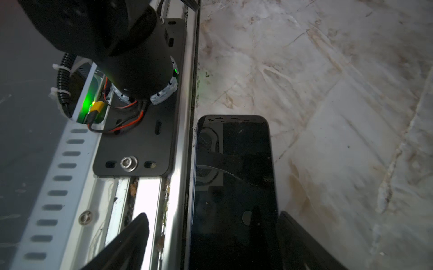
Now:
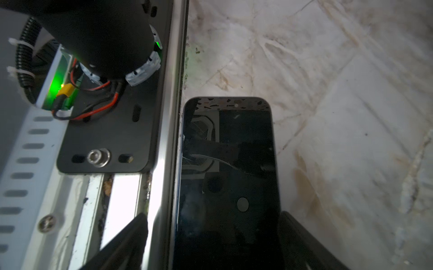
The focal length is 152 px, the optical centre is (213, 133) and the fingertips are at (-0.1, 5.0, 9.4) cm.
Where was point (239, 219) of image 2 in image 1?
[243, 224]
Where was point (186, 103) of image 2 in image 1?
[199, 120]
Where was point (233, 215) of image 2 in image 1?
[237, 221]
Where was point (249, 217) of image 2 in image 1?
[251, 220]
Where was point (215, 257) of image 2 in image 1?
[222, 255]
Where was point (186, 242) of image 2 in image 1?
[198, 242]
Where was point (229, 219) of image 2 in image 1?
[233, 224]
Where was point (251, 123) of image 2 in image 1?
[252, 137]
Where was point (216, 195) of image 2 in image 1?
[221, 204]
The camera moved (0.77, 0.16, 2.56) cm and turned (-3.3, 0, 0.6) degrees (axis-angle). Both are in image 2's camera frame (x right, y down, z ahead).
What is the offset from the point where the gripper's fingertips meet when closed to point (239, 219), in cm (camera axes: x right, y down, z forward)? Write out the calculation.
Match in image 1: (243, 224)
Lens distortion: small
Corrected for the turn = (243, 224) rotated by (3.3, 0, -0.6) degrees = (243, 212)
Disparity in y = 212 - 219 = -7 px, too small to triangulate
Estimated depth ≈ 10.0 cm
Right of the camera ≈ 1.7 cm
Down from the camera ≈ 5.3 cm
From the fingertips = (right, down, depth) - fingertips = (1.7, 5.3, 10.0) - (-0.1, 5.0, 9.4) = (1.8, 0.3, 0.6) cm
If I closed now, would that point be between the fingertips? yes
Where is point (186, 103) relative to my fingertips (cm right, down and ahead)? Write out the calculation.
Match in image 1: (199, 120)
Lens distortion: small
Corrected for the turn = (199, 120) rotated by (3.3, 0, -0.6) degrees = (199, 111)
Disparity in x = 199 - 186 = 13 px
Pixels from centre = 199 - 213 = -14 px
Depth = (focal length · move right - pixels from centre · move ahead) / disparity = (152 · 0.77 - (-14) · 2.56) / 13 = (117.04 - (-35.84)) / 13 = 152.88 / 13 = 11.8 cm
Right of the camera = (x - centre x) · depth / focal length = (186 - 213) · 11.8 / 152 = -2.1 cm
Down from the camera = (y - centre y) · depth / focal length = (103 - 133) · 11.8 / 152 = -2.3 cm
From the fingertips = (right, down, depth) - fingertips = (-2.1, -2.3, 11.8) - (-0.1, 5.0, 9.4) = (-2.0, -7.3, 2.4) cm
If I closed now, would that point be between the fingertips? no
